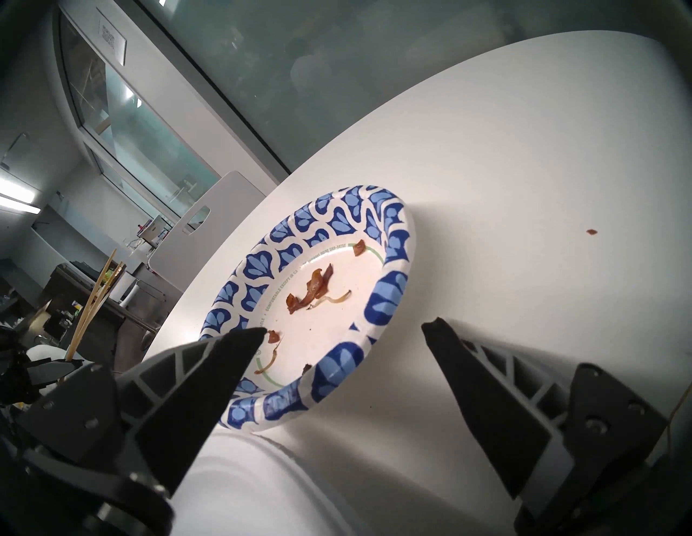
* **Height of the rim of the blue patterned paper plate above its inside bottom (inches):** 1.6
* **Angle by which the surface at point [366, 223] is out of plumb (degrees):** 23
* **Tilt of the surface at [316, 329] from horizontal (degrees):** 0
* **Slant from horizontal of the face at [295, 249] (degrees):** 66
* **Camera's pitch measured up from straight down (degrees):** 55
